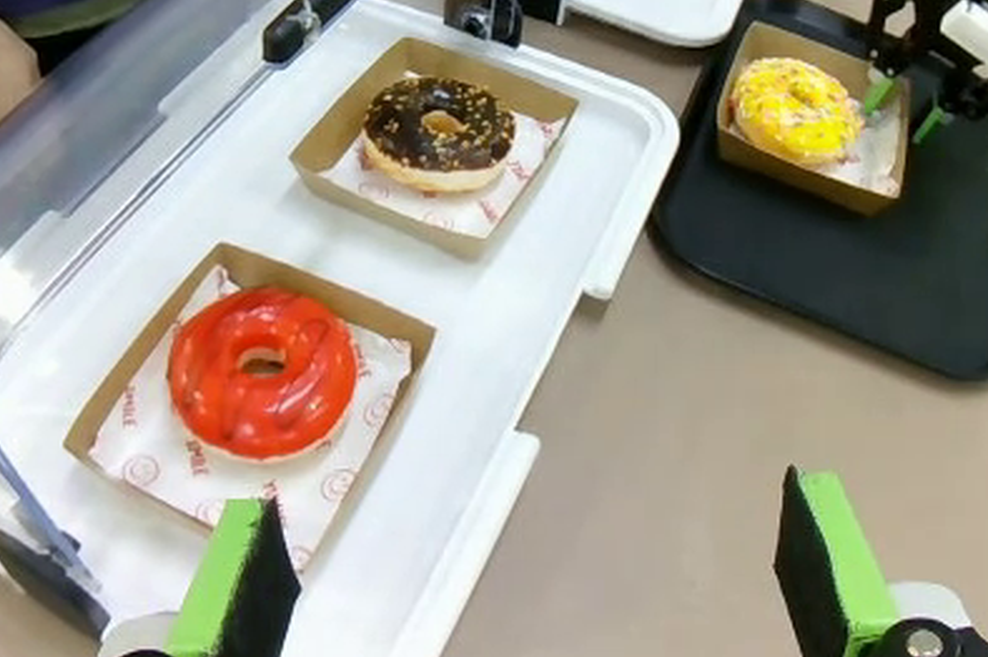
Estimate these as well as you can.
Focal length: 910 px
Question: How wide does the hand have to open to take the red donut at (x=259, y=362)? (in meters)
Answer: 0.089 m

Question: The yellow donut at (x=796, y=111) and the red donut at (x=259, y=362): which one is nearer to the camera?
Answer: The red donut

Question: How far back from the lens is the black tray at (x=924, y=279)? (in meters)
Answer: 0.547 m

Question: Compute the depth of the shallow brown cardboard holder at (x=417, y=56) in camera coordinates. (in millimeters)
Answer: 604 mm

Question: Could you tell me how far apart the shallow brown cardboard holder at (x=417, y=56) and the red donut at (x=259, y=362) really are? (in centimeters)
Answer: 26.0 cm

